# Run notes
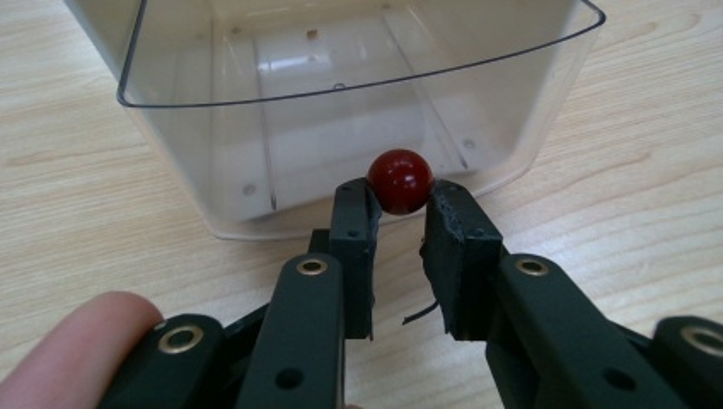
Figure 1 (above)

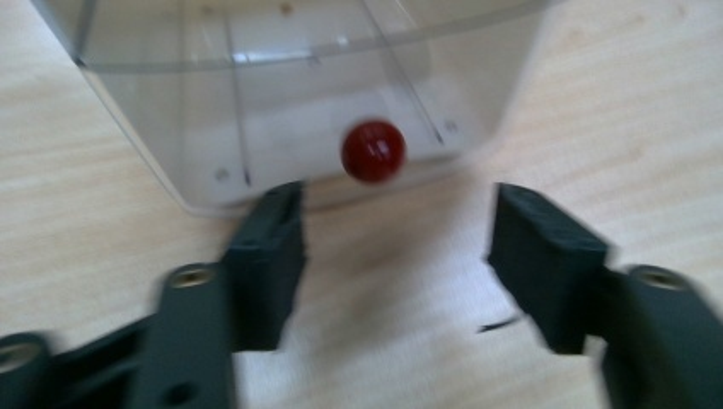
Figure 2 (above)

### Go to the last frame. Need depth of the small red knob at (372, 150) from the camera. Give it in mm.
About 105 mm.

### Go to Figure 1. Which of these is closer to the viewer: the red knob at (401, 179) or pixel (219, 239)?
The red knob at (401, 179), by the look of it.

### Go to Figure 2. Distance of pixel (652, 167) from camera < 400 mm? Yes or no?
Yes.

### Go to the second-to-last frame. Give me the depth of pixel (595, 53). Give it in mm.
227 mm.

